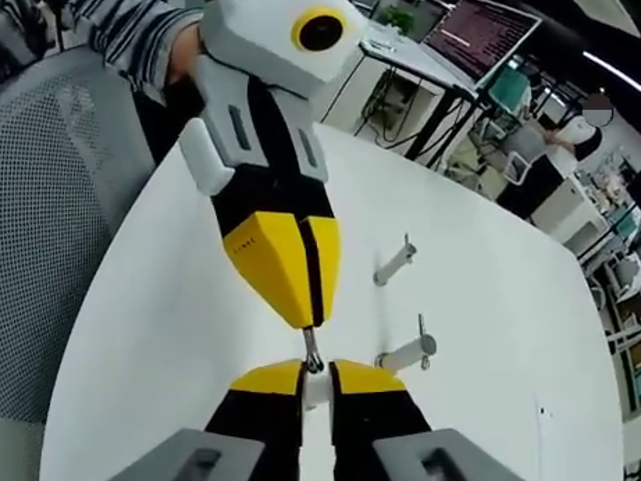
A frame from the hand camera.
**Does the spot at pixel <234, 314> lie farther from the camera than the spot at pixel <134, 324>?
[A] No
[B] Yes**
[B] Yes

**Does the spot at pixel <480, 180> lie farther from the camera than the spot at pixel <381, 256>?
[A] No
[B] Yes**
[B] Yes

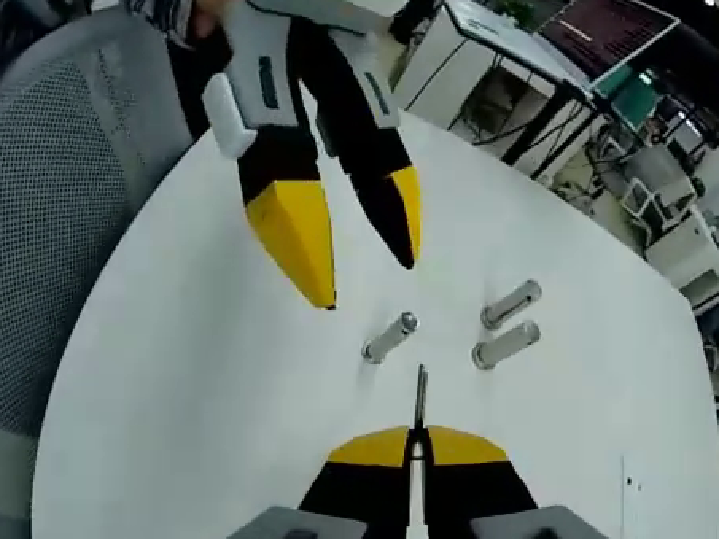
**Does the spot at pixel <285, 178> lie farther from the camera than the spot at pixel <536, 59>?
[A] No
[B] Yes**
[A] No

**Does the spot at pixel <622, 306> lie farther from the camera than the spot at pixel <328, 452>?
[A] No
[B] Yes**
[B] Yes

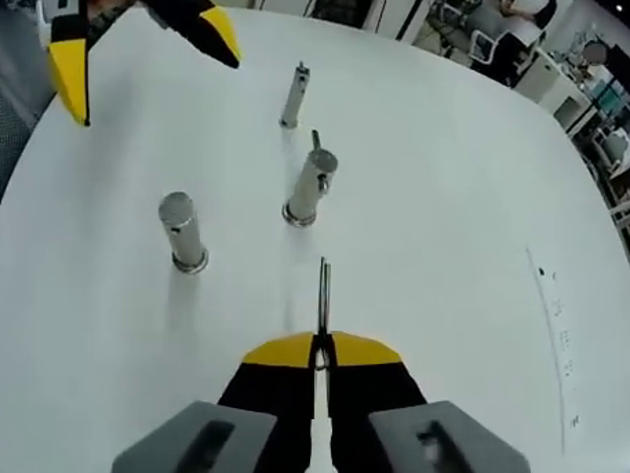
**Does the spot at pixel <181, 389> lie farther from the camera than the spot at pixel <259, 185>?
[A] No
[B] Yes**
[A] No

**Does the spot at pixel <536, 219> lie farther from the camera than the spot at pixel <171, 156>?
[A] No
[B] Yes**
[B] Yes

